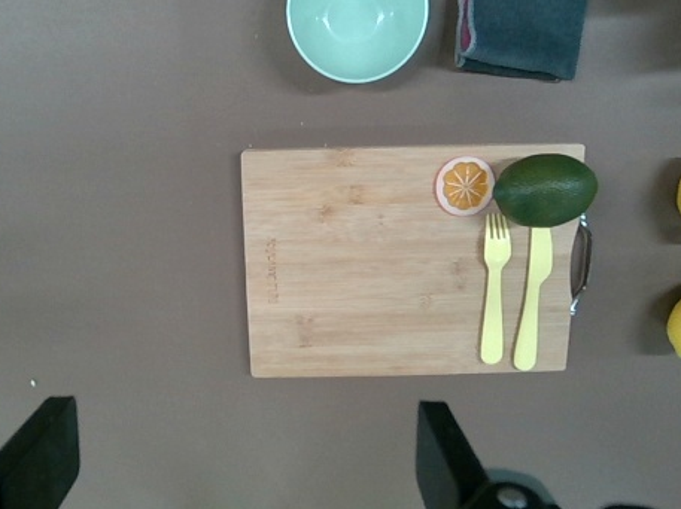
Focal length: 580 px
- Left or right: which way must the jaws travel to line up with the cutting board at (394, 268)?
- Right.
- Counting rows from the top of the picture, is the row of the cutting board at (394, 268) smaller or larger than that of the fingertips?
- Smaller.
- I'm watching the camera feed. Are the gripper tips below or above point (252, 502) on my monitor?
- Above.
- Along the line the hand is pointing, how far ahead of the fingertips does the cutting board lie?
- Roughly 405 mm.
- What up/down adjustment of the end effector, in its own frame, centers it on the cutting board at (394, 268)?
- Down 51 mm.
